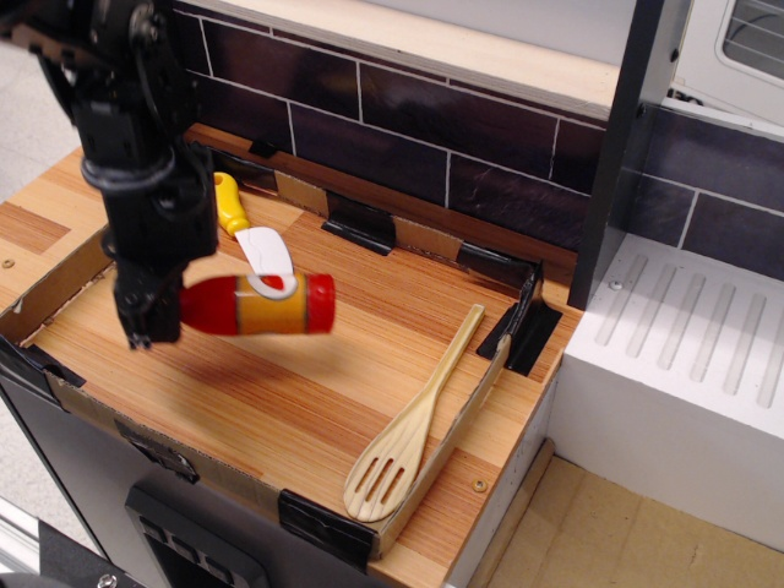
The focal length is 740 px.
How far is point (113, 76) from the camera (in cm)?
28.3
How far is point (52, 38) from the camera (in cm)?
23.7
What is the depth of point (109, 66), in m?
0.265
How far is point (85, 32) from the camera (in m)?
0.251
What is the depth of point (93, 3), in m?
0.250
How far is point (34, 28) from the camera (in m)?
0.228
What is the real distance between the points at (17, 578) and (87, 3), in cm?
19.5
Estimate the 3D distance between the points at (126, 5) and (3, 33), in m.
0.042
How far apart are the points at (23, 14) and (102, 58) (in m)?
0.045
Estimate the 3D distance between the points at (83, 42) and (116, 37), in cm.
1.7
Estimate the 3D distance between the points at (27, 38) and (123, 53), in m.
0.032
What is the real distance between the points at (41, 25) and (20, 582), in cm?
18.2
